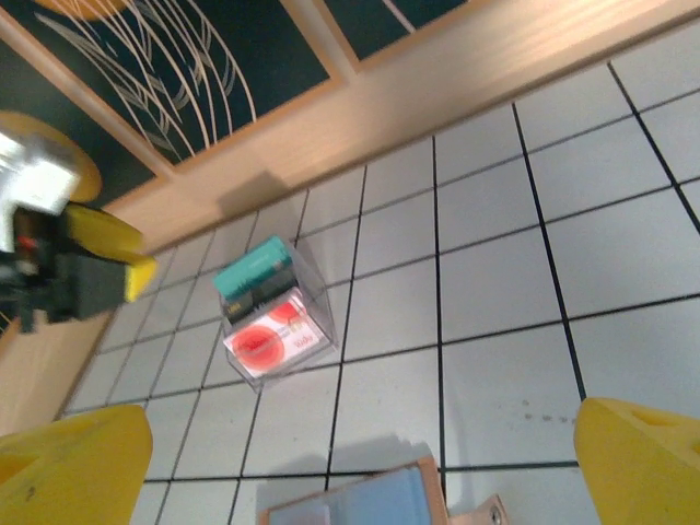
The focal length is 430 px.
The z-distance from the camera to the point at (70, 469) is 2.8 in.
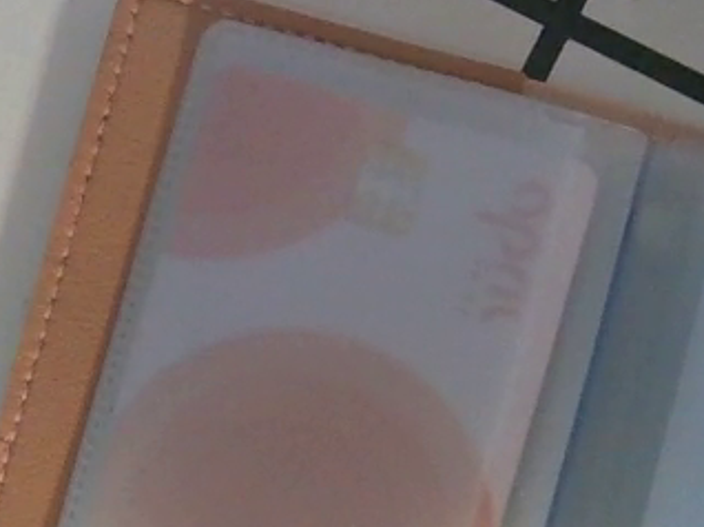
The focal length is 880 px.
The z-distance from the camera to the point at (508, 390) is 4.7 in.
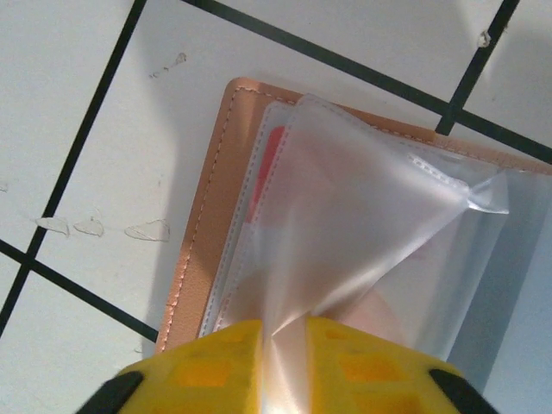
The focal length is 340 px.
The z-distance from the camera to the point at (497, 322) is 3.5 in.
